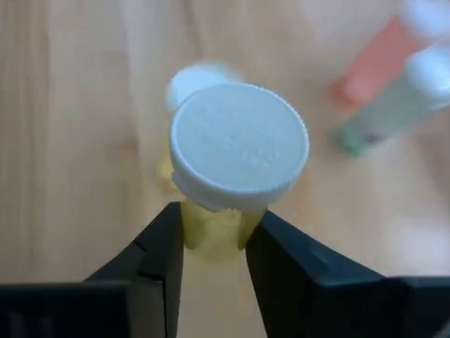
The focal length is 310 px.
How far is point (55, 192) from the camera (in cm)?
13.5
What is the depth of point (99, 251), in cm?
12.8
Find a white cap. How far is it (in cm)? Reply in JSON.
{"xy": [240, 144], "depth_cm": 5.9}
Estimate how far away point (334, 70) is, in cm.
20.5
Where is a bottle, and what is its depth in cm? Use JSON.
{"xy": [435, 83], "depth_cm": 12.2}
